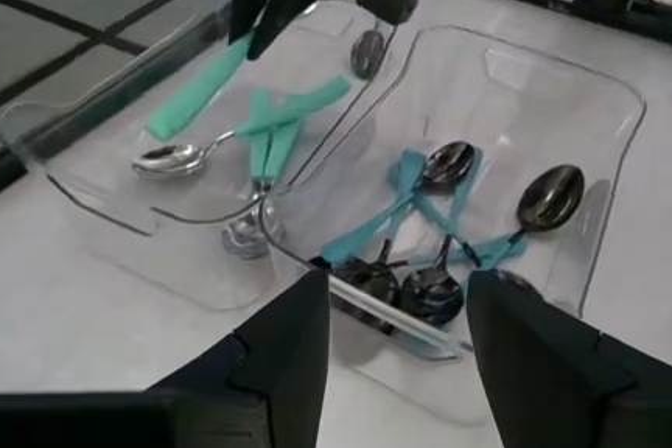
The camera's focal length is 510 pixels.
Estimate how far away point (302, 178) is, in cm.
41.2
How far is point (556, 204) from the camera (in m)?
0.37
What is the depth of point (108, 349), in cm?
30.5
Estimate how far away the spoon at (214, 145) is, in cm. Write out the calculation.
True span ≈ 18.4 cm
Edges: (140, 175), (344, 94)
Span in the image = √((344 − 140)² + (175 − 94)²) = 219 px
Depth = focal length × true span ÷ span in the image = 510 × 18.4 ÷ 219 = 42.8 cm
